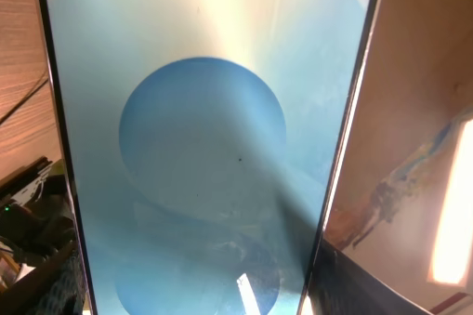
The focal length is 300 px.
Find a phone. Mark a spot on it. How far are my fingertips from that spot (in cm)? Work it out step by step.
Where the fingertips would meet: at (194, 255), depth ≈ 9.5 cm
Phone: at (206, 72), depth ≈ 7.3 cm
Forward = object depth - fingertip depth = 7.3 - 9.5 = -2.2 cm
Right of the fingertips ≈ 0.3 cm
Down from the fingertips ≈ -5.2 cm
Distance = √(forward² + right² + down²) = √((-2.2)² + 0.3² + (-5.2)²) = 5.7 cm
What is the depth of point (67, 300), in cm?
7.8
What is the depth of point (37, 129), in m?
0.51
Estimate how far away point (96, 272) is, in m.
0.10
